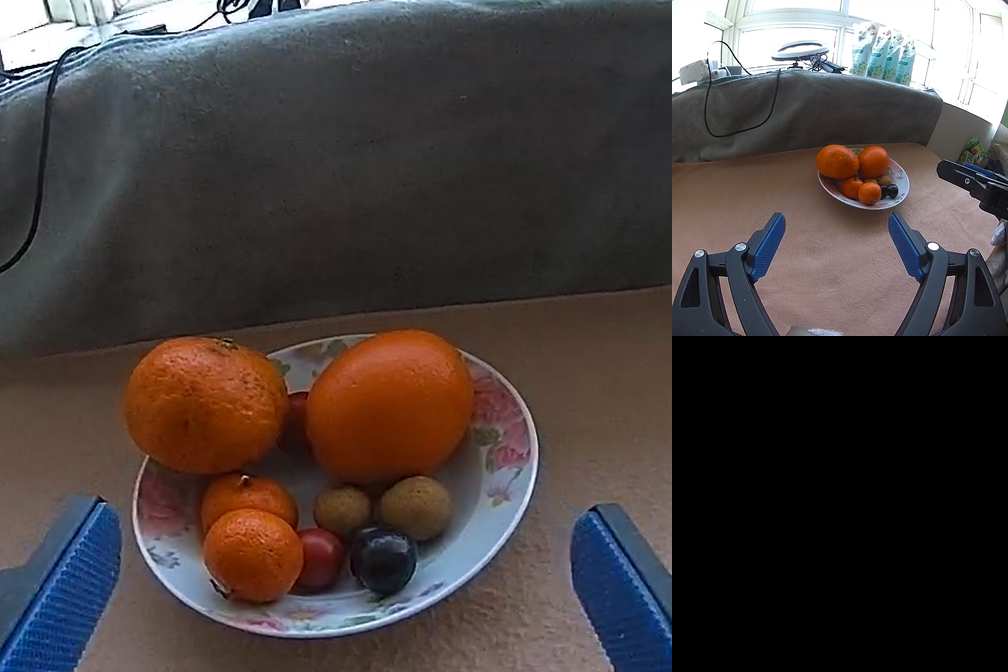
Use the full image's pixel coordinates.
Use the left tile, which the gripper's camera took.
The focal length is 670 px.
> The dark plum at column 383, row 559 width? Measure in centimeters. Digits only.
2.5
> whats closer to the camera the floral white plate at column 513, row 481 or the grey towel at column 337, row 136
floral white plate
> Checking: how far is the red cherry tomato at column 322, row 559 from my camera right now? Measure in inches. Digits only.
9.9
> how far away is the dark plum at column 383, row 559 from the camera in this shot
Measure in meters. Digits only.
0.226
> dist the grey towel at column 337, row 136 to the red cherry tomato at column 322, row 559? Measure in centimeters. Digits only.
20.4
